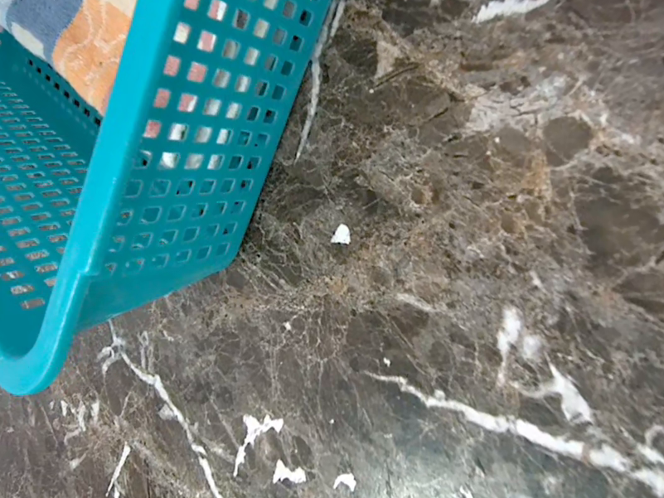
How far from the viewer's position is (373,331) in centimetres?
23.9

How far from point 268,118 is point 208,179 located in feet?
0.135

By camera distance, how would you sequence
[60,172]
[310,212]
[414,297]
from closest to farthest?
[414,297]
[310,212]
[60,172]

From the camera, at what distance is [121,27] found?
0.289 m

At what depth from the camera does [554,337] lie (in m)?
0.191

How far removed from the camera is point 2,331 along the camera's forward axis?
22.3 cm

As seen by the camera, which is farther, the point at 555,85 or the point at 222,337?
the point at 222,337

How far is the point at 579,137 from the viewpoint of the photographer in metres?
0.186

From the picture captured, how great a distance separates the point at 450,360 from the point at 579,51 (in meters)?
0.116

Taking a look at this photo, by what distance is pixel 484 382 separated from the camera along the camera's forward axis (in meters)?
0.208

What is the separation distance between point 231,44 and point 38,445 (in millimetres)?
342

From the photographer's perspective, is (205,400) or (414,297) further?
(205,400)

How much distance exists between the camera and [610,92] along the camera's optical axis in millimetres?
179

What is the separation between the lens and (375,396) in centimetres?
23.9

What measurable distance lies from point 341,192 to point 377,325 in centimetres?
5.8

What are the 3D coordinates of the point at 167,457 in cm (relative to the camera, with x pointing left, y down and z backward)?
(9.3, 11.1, -32.9)

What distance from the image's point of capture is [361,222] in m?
0.243

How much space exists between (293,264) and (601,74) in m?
0.152

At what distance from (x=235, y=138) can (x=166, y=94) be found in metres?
0.046

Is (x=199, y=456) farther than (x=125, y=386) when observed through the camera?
No

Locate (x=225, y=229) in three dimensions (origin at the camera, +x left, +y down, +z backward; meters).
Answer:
(0.049, -0.009, -0.266)

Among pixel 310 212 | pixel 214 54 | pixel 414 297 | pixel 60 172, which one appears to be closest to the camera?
pixel 214 54

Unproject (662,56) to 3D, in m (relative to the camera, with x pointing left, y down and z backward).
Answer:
(-0.106, -0.058, -0.169)
